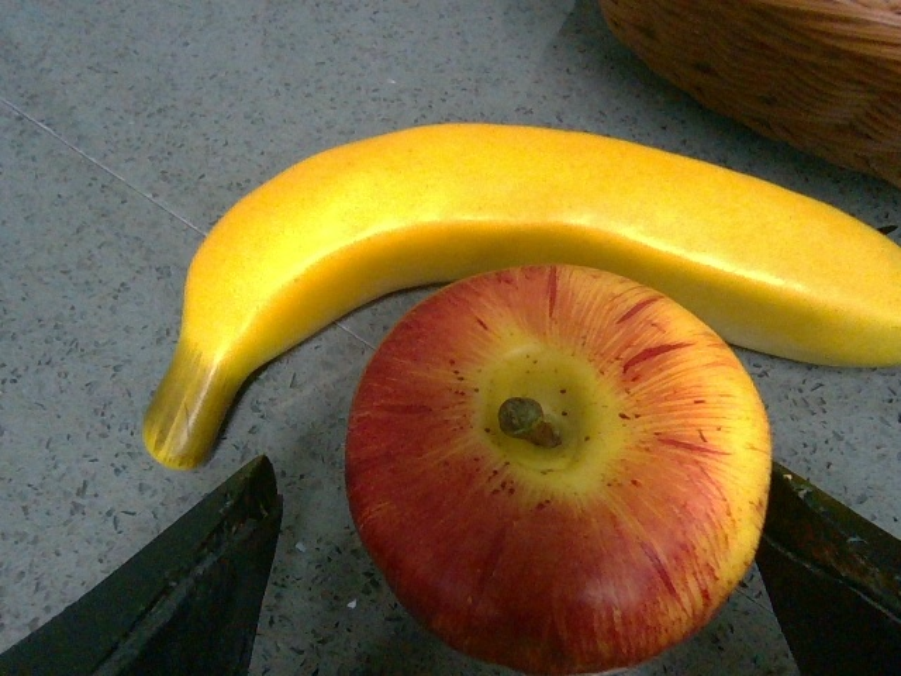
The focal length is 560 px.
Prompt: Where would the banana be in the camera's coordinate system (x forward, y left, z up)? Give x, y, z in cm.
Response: (13.2, 0.2, 3.4)

